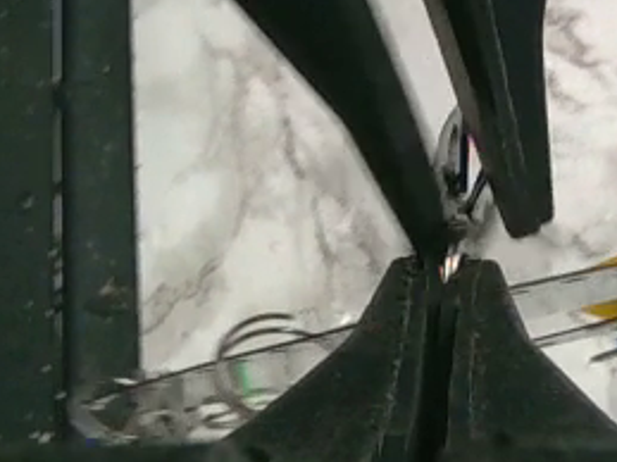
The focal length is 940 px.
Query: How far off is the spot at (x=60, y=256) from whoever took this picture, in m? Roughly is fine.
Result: The camera is 0.42 m from the spot at (x=60, y=256).
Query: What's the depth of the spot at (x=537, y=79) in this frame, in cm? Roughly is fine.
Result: Its depth is about 13 cm.
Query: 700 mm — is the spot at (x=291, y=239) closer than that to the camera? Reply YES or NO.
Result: YES
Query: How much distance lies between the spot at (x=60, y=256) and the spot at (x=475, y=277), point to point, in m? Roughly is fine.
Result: The distance is about 0.31 m.
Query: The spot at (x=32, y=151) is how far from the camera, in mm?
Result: Looks like 429 mm.
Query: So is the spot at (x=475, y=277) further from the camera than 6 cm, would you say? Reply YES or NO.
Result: YES
